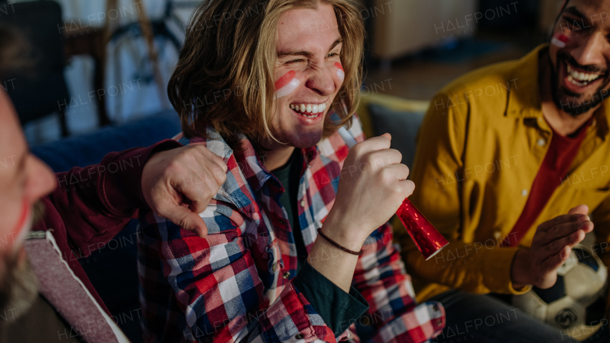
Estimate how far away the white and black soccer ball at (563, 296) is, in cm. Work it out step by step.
Edges: (514, 306), (589, 247)
True size ≈ 22.2 cm
Apparent size = sqrt((589 - 514)^2 + (306 - 247)^2) = 95 px
Focal length ≈ 480 px
Depth = focal length * true size / apparent size = 480 * 22.2 / 95 = 112.2 cm
